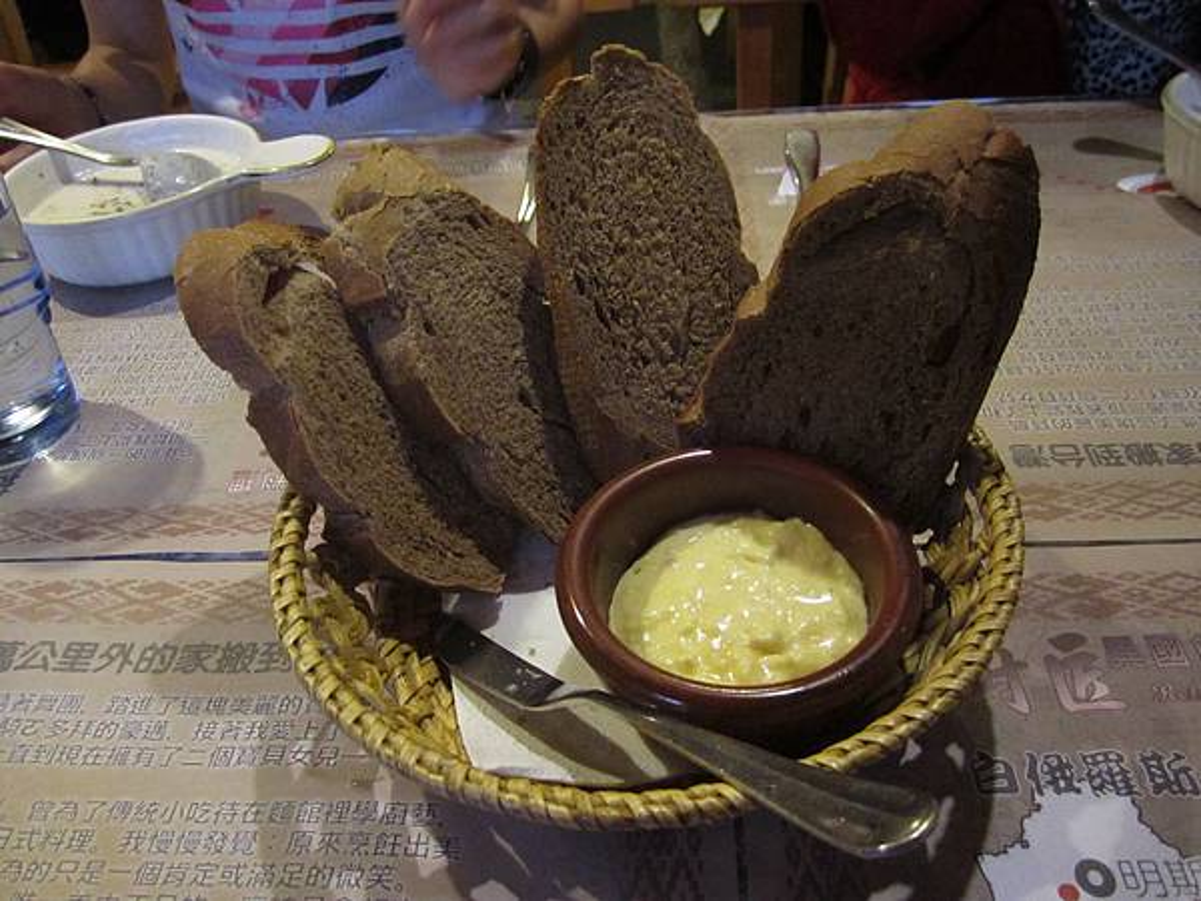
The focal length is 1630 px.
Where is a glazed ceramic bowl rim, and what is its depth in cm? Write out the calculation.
Position in the image: (703, 693)
Opposite edges: (555, 577), (919, 593)
Apparent size = √((919 - 555)² + (593 - 577)²) = 364 px
True size ≈ 9.4 cm
Depth = focal length × true size / apparent size = 1630 × 9.4 / 364 = 42.1 cm
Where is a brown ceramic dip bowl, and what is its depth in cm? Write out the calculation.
Position in the image: (743, 493)
Opposite edges: (567, 533), (907, 641)
Apparent size = √((907 - 567)² + (641 - 533)²) = 357 px
True size ≈ 9.6 cm
Depth = focal length × true size / apparent size = 1630 × 9.6 / 357 = 43.8 cm
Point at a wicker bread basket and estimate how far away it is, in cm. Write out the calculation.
Position in the image: (425, 699)
Opposite edges: (323, 699), (1001, 633)
Apparent size = √((1001 - 323)² + (699 - 633)²) = 681 px
True size ≈ 17.8 cm
Depth = focal length × true size / apparent size = 1630 × 17.8 / 681 = 42.6 cm
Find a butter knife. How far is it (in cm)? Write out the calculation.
Position in the image: (707, 749)
Opposite edges: (435, 641), (923, 833)
Apparent size = √((923 - 435)² + (833 - 641)²) = 524 px
True size ≈ 12.1 cm
Depth = focal length × true size / apparent size = 1630 × 12.1 / 524 = 37.6 cm
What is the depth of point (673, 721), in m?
0.401
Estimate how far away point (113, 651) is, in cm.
50.5
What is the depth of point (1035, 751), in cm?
44.5
